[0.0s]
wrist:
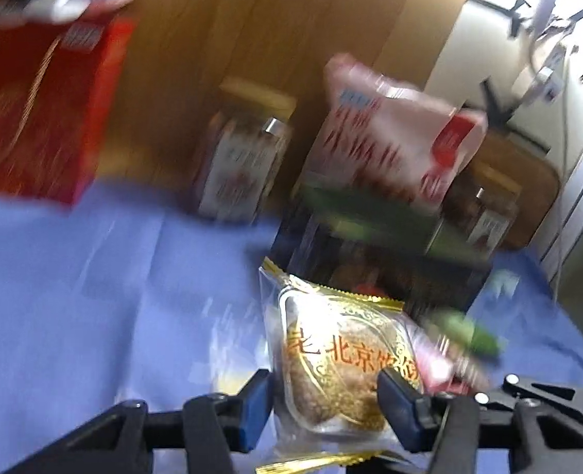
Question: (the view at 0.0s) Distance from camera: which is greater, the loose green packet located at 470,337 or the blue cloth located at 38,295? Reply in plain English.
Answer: The farther one is the loose green packet.

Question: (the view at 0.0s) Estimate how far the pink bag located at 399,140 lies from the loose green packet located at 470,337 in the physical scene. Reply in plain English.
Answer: Somewhere around 26.2 centimeters.

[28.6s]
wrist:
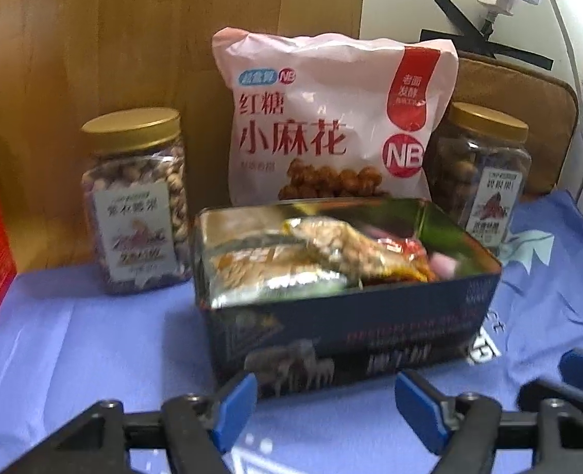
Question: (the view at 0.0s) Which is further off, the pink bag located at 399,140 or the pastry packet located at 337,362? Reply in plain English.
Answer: The pink bag, I'd say.

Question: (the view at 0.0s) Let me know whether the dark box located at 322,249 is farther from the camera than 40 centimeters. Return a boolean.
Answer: false

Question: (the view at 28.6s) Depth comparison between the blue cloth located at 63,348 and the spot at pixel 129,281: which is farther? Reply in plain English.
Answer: The spot at pixel 129,281, it's more distant.

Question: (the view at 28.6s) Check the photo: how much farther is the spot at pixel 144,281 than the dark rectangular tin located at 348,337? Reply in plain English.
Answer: Close to 11.1 centimeters.

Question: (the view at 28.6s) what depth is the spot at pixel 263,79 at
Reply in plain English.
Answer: 32.7 centimeters or so.

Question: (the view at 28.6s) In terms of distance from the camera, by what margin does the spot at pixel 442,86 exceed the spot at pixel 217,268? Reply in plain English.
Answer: By about 11.1 centimeters.

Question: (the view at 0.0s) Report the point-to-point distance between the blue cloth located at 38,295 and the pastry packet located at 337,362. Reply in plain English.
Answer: Best guess: 22.3 centimeters.

